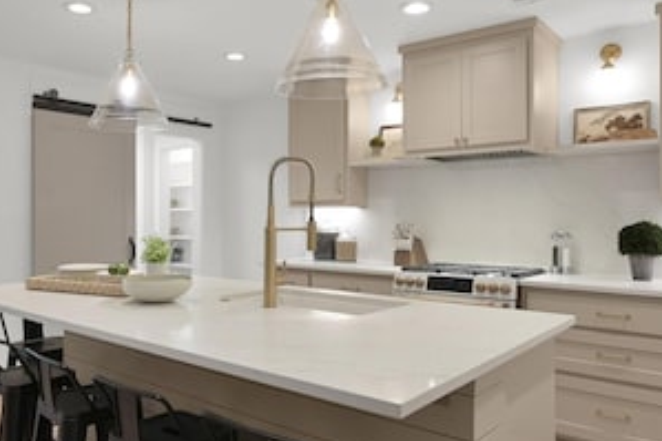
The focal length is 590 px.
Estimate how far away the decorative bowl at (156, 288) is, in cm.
239.2
